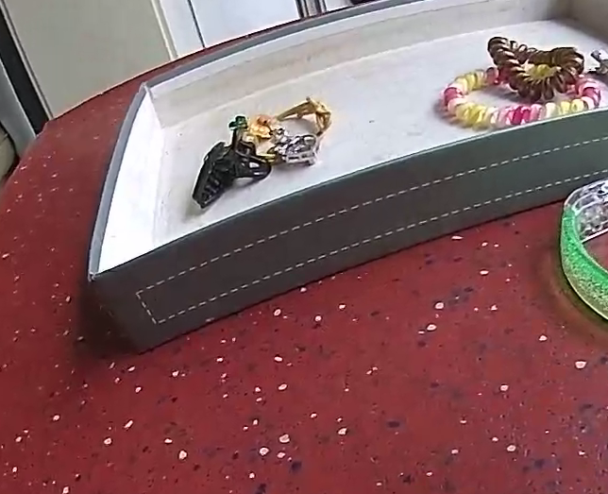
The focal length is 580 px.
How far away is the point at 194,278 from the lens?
0.19 m

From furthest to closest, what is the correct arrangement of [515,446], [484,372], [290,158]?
[290,158] > [484,372] > [515,446]

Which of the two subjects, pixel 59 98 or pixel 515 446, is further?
pixel 59 98

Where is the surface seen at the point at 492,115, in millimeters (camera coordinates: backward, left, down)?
(-243, -78, -60)

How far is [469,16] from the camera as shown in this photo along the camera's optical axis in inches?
14.19

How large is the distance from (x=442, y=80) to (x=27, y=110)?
0.95 meters

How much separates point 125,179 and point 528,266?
18.7cm

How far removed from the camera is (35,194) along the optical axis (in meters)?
0.39

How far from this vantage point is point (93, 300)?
250 mm

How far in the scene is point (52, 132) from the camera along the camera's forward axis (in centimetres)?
49.2

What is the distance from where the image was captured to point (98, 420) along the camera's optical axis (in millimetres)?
189

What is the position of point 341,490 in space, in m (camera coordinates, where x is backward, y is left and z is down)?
(-0.138, -0.008, 0.061)

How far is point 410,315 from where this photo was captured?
0.18 meters

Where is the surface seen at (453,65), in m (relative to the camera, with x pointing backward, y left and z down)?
(-0.319, -0.078, -0.107)

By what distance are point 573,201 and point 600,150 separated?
29mm

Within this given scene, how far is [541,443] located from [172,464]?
0.11 m

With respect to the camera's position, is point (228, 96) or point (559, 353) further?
point (228, 96)

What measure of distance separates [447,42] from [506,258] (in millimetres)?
218

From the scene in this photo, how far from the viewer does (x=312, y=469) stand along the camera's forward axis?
145 millimetres

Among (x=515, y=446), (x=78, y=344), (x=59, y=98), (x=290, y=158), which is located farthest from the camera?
(x=59, y=98)

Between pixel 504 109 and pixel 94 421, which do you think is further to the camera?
pixel 504 109

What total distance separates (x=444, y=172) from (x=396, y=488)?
101mm

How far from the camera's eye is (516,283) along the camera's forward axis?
174 mm
